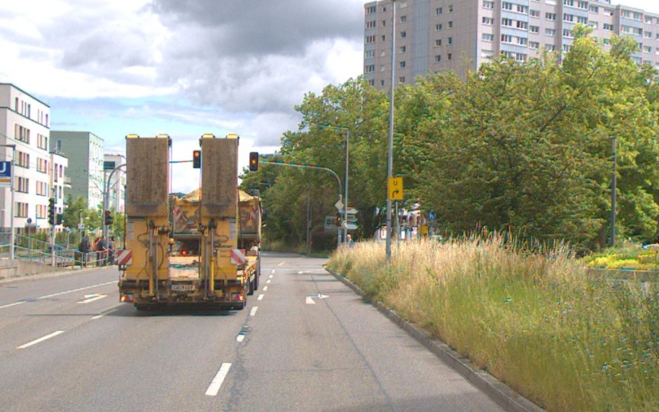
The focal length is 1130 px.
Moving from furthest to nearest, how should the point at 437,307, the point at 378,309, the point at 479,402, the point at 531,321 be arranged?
the point at 378,309 > the point at 437,307 > the point at 531,321 > the point at 479,402

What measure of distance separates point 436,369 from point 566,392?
452cm

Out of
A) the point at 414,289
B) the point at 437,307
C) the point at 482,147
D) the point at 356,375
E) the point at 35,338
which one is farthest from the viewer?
the point at 482,147

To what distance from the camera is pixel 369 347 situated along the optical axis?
646 inches

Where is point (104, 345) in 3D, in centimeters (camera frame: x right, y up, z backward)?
(-334, -197, -1686)

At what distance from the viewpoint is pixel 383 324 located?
20457 mm

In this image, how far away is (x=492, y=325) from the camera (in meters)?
12.4

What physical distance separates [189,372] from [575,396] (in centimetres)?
570

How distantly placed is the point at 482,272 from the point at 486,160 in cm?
1686

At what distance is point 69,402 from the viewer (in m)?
10.8

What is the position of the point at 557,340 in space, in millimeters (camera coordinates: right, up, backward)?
(2213, -1247, -10895)

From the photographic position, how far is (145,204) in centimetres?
2248

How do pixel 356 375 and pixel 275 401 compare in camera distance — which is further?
pixel 356 375

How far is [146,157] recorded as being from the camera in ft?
73.8

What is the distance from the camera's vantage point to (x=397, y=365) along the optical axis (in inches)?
545

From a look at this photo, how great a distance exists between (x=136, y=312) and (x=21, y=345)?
303 inches

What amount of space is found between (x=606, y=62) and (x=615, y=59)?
19.5 ft

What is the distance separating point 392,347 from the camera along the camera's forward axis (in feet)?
53.2

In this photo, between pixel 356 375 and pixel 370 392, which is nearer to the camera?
pixel 370 392

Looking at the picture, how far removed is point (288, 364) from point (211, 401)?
11.1 ft

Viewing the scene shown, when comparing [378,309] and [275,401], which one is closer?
[275,401]

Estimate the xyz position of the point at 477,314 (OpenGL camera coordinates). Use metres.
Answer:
(1.82, -1.27, -13.83)

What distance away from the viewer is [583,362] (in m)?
9.13
